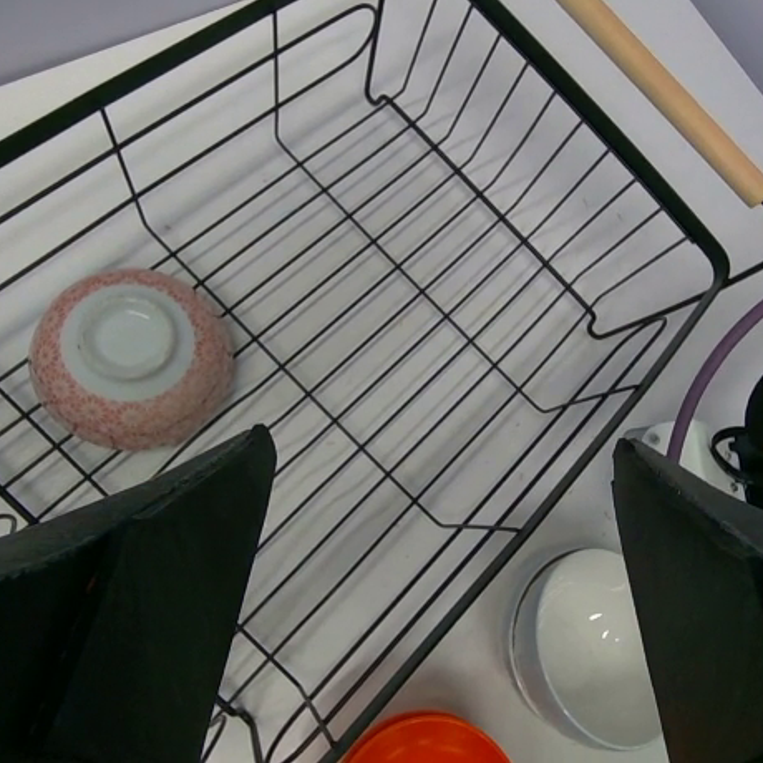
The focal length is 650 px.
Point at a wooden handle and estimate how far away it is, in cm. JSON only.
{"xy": [674, 106], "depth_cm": 38.5}
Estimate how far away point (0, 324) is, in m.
0.410
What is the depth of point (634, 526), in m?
0.129
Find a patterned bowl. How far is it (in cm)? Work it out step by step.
Pixel: (131, 360)
Opposite edges: (62, 292), (198, 428)
Apparent size = √((198 - 62)² + (428 - 292)²) = 192 px
Real size ≈ 11.0 cm
Distance from the camera = focal length × real size / apparent size = 650 × 11.0 / 192 = 37.2 cm
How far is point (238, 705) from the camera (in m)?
0.401
